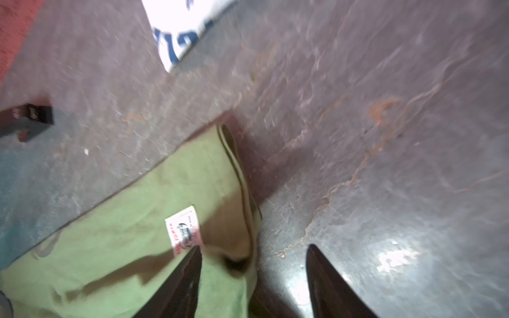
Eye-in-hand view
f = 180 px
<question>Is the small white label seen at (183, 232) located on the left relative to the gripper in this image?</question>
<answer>Yes.</answer>
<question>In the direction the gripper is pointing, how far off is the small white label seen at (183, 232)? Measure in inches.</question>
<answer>2.6 inches.</answer>
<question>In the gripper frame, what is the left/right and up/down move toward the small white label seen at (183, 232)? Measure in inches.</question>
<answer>2.6 inches to the left, then 2.3 inches down.</answer>
